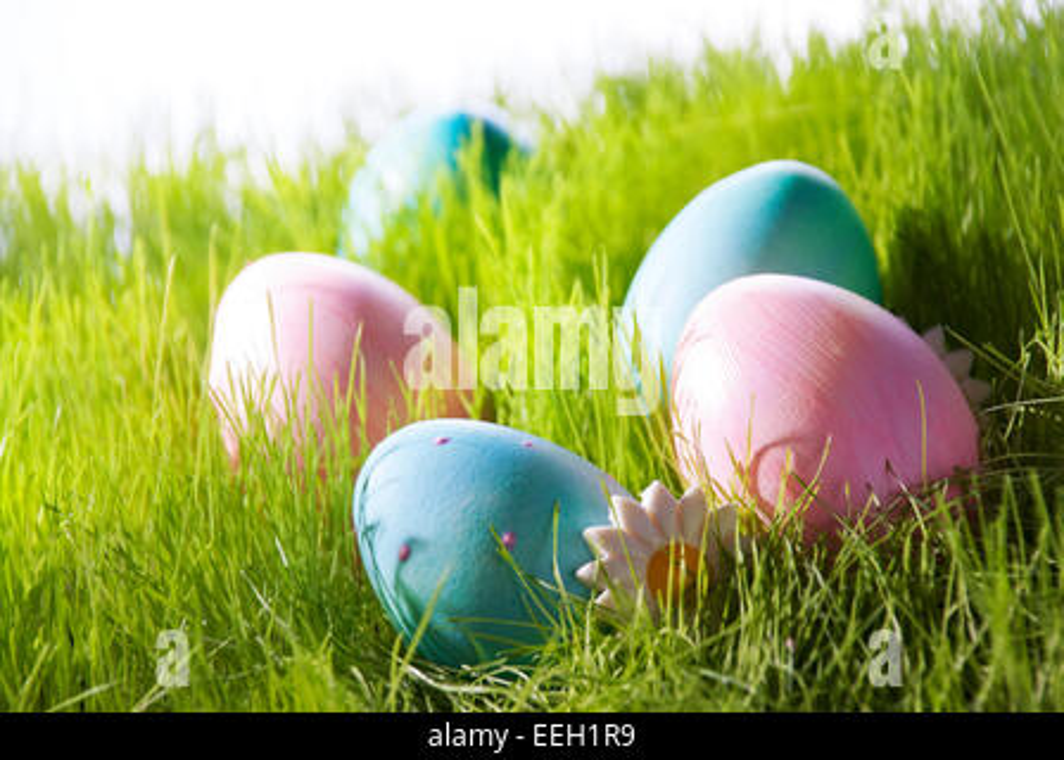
<question>How far is the painted egg shell at pixel (813, 400) from where the picture was taken in cm?</question>
<answer>34.1</answer>
<question>Camera distance of the yellow flower center in cm?</question>
<answer>32.9</answer>
<question>What's the depth to the spot at (846, 362) in cm?</question>
<answer>34.3</answer>
<question>Say the depth of the speckled blue egg at pixel (476, 535). I need it in cm.</question>
<answer>32.5</answer>
<question>Checking: how far is the white daisy flower at pixel (659, 547) from my camera right now in cm?</question>
<answer>32.7</answer>
<question>How far into the scene is the spot at (79, 635), counting from the camera in cm?</question>
<answer>32.9</answer>
